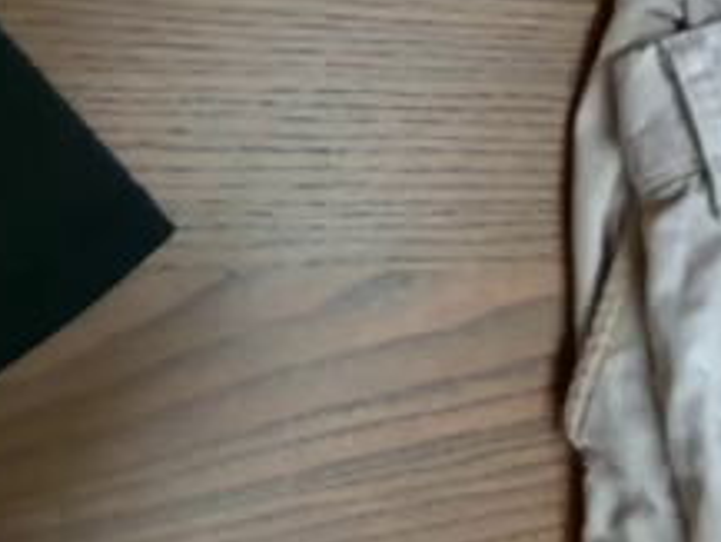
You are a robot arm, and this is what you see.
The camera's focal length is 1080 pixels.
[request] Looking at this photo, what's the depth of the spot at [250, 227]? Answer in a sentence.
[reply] From where the picture was taken, the spot at [250, 227] is about 31.8 centimeters away.
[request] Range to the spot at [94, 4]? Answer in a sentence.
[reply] The depth at the spot at [94, 4] is 30.3 centimeters.
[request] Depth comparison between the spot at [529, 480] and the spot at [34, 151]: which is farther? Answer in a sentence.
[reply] Out of the spot at [529, 480] and the spot at [34, 151], the one further from the camera is the spot at [529, 480].
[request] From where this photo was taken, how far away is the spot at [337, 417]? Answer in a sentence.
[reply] The camera sees the spot at [337, 417] at a depth of 32.8 centimeters.
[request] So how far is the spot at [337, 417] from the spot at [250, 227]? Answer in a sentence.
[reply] Going straight from the spot at [337, 417] to the spot at [250, 227] covers 6.3 centimeters.
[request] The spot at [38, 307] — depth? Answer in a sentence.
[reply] The z-distance from the camera to the spot at [38, 307] is 30.2 centimeters.
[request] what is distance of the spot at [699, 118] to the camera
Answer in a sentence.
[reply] Measured from the camera, the spot at [699, 118] is 31.6 centimeters away.
